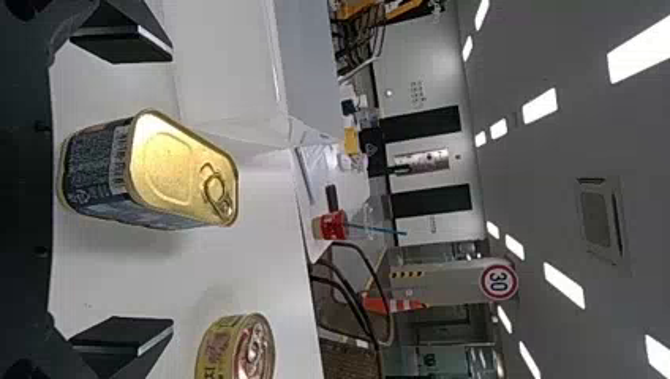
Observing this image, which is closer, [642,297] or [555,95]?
[642,297]

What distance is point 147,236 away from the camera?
233 millimetres

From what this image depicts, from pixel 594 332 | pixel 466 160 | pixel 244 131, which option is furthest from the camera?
pixel 466 160

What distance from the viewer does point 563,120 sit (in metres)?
3.827

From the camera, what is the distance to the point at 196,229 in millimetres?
285

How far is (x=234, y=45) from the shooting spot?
26.0 cm

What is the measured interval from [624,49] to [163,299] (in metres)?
3.691

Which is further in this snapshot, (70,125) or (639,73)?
(639,73)

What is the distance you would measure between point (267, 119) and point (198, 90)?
59 millimetres

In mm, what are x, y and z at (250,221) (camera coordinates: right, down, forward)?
(-97, 37, 375)

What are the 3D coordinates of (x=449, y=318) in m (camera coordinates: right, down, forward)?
(2.297, 2.724, 7.144)

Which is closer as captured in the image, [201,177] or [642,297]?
[201,177]

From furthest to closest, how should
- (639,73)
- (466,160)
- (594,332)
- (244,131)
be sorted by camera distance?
(466,160) → (594,332) → (639,73) → (244,131)

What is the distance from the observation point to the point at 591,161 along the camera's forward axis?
3393 millimetres

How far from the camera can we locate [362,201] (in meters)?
1.672

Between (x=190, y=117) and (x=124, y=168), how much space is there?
11.9 centimetres

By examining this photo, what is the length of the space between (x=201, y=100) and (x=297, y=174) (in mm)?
596

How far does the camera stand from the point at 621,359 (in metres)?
3.309

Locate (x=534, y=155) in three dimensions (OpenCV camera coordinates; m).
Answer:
(2.655, -0.444, 4.639)

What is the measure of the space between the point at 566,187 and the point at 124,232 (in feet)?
15.221

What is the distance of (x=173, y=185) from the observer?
19.5cm

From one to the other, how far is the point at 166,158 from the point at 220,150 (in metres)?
0.052

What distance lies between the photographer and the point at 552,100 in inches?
156.91
